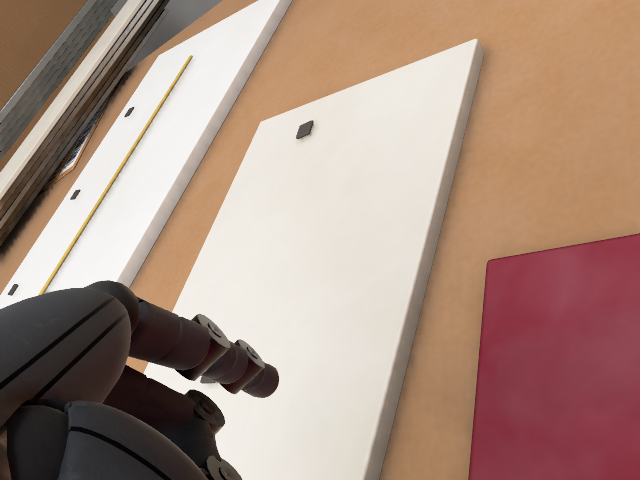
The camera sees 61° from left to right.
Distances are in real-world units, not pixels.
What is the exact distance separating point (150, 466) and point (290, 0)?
0.741m

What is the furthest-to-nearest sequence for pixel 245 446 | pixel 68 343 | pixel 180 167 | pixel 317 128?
pixel 180 167
pixel 317 128
pixel 245 446
pixel 68 343

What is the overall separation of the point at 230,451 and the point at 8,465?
0.907ft

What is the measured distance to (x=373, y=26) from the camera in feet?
1.756

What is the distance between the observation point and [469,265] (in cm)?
30.1

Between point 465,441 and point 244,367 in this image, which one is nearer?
point 244,367

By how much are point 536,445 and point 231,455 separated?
0.177 m

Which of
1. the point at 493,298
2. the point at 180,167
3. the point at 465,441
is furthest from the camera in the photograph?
the point at 180,167

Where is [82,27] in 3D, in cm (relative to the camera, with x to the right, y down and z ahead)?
(-56.8, -50.8, 131.0)

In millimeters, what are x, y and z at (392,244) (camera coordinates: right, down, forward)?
(44, 3, 329)

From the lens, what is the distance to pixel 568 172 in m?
0.292

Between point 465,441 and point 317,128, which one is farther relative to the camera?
point 317,128

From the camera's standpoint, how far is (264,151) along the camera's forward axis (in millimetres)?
510

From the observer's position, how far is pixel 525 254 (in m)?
0.273

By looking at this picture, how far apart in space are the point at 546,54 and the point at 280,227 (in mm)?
218

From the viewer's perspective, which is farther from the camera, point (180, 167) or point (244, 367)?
point (180, 167)

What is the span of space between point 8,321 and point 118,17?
50.05 inches

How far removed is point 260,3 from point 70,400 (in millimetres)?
763

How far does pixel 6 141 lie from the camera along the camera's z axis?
126.0 centimetres

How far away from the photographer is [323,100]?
1.601 ft

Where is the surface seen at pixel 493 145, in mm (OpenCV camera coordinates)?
(107, -59, 339)

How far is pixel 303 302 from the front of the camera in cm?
35.4

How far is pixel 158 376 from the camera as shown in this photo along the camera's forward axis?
0.419 meters
